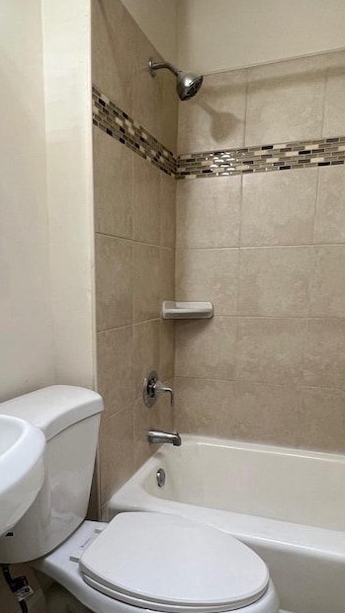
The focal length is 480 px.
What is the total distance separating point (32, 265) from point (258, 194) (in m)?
1.03

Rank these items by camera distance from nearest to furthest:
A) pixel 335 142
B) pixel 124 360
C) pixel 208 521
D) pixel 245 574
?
pixel 245 574 < pixel 208 521 < pixel 124 360 < pixel 335 142

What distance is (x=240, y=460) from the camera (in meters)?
2.00

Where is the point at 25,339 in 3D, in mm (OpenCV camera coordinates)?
(-418, 96, 1326)

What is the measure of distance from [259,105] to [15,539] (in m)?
1.77

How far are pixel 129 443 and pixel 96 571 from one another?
0.67 meters

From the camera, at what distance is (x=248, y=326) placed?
2.05 metres

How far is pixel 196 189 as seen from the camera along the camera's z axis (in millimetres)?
2094

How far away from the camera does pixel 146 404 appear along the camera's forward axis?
1804 mm

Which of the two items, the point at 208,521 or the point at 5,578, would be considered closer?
the point at 5,578

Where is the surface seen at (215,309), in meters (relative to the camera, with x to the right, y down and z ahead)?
(0.17, 0.03, 2.08)

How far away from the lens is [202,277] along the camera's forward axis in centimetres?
210

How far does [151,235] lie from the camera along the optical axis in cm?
184

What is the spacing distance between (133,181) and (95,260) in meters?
0.40

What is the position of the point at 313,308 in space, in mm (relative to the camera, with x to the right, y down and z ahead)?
(549, 24, 1980)

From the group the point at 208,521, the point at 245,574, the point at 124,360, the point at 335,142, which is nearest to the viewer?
the point at 245,574

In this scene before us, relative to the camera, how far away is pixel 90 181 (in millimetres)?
1396

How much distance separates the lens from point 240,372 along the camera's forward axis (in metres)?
2.06

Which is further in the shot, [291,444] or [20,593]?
[291,444]

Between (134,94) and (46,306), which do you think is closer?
(46,306)

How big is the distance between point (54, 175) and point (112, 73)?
35 cm

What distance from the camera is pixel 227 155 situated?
206 cm

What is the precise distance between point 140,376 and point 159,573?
0.84 m
